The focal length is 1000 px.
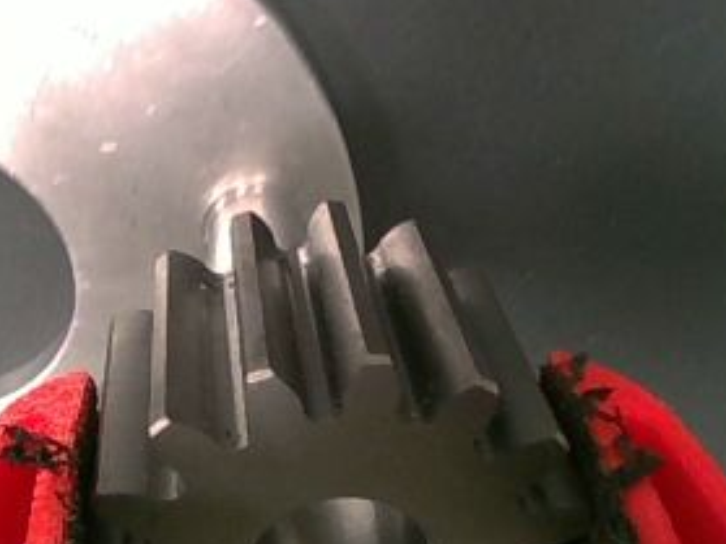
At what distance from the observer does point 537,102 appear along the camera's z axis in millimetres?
151

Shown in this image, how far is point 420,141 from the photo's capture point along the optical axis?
15.1 cm

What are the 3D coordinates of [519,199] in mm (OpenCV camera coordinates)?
(24, -12, 158)

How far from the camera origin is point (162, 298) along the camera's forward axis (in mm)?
90

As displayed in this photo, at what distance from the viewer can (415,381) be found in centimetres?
8.4

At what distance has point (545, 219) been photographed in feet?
0.527

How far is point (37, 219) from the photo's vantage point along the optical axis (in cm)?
15.0

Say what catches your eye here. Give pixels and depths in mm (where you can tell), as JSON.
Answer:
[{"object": "smaller gear", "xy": [336, 521]}, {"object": "short pin", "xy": [245, 227], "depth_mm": 97}]

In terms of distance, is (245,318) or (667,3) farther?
(667,3)

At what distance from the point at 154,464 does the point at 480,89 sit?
0.282 ft

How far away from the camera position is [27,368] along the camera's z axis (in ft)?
0.535

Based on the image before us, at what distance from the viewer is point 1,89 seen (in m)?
0.134

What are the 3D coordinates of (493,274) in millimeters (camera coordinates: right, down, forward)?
(20, 0, 164)

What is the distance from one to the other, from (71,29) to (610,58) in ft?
0.257

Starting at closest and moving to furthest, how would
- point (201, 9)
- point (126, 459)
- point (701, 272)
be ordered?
point (126, 459) < point (201, 9) < point (701, 272)

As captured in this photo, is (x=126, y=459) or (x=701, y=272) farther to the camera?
(x=701, y=272)
